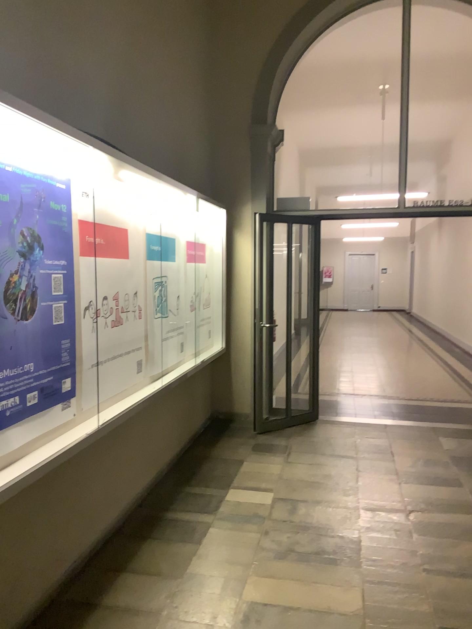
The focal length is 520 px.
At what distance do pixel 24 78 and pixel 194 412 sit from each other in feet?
10.4

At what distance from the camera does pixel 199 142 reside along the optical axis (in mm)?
4555

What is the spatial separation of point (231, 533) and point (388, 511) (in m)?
1.04

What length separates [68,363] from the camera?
98.3 inches

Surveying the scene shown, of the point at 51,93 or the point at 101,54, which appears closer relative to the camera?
the point at 51,93

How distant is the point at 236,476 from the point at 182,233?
1.90 m

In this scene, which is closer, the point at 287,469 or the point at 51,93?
the point at 51,93

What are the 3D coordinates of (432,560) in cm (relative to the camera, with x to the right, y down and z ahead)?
(106, 135, 280)

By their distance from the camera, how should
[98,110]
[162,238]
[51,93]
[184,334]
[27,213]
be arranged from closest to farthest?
[27,213], [51,93], [98,110], [162,238], [184,334]

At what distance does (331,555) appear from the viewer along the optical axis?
2846mm

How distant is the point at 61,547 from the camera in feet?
8.39

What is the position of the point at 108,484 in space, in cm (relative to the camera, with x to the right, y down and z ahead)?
(-74, 103, 305)

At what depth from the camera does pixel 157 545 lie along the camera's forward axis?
116 inches

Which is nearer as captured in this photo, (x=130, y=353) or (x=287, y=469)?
(x=130, y=353)

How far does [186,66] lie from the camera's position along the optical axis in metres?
4.26

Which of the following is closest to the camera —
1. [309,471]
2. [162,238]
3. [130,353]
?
[130,353]

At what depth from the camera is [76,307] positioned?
8.42ft

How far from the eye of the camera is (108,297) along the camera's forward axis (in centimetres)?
294

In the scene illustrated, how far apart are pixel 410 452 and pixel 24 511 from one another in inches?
126

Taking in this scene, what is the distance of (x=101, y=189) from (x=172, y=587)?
206cm

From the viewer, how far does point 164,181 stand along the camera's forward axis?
3.53m

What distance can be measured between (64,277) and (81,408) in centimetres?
67

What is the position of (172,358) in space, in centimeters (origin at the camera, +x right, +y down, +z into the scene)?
(-48, 39, 401)
